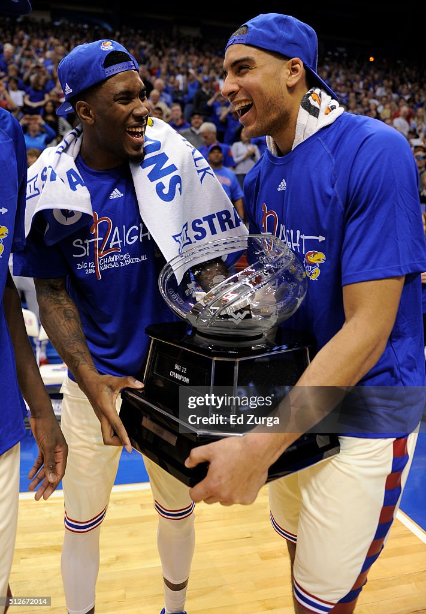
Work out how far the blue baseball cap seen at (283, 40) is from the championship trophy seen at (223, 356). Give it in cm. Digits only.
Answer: 64
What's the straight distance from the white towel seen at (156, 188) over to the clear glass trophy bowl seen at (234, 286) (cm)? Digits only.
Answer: 39
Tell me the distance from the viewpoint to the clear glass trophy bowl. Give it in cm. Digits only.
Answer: 154
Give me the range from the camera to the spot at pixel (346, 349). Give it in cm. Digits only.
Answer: 144
